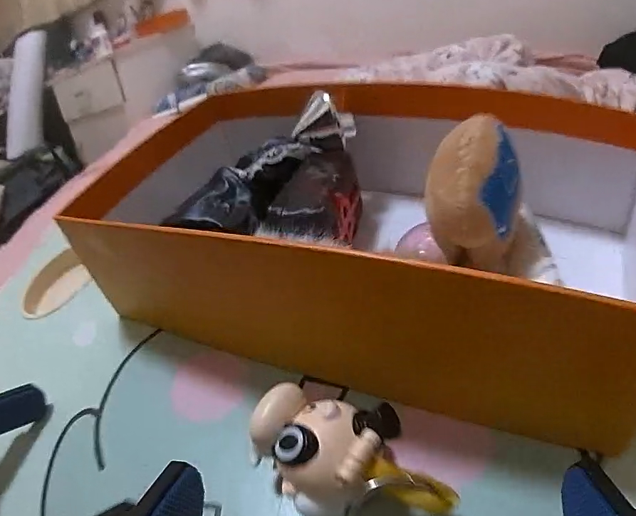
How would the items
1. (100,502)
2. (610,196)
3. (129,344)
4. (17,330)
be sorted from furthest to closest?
(17,330) > (129,344) > (610,196) > (100,502)

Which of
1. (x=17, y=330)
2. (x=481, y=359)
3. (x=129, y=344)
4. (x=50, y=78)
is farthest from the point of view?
(x=50, y=78)

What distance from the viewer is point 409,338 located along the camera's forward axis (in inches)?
4.57

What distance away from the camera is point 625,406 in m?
0.09

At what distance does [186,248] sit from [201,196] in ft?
0.27

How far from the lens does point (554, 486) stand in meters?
0.11

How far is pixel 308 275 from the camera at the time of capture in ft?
0.39

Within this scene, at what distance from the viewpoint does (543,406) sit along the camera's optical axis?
0.356 feet

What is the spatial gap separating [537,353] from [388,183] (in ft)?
0.50

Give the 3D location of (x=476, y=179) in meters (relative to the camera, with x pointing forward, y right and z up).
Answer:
(0.134, 0.050, 0.027)

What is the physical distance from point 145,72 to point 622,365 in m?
1.62

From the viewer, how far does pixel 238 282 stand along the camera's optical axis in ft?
0.46

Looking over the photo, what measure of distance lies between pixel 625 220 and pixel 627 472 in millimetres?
125

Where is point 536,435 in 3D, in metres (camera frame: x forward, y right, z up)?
(0.121, 0.071, -0.056)

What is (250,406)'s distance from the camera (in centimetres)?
16.1

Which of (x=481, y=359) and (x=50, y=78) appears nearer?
(x=481, y=359)

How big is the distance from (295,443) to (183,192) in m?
0.18

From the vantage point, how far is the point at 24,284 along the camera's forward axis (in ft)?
0.93

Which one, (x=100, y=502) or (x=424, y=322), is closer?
(x=424, y=322)

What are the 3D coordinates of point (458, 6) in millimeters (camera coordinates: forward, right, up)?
(1128, 381, 785)

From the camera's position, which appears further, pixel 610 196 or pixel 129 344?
pixel 129 344

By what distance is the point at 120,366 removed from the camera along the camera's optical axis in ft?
0.63

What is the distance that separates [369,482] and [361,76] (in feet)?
3.25
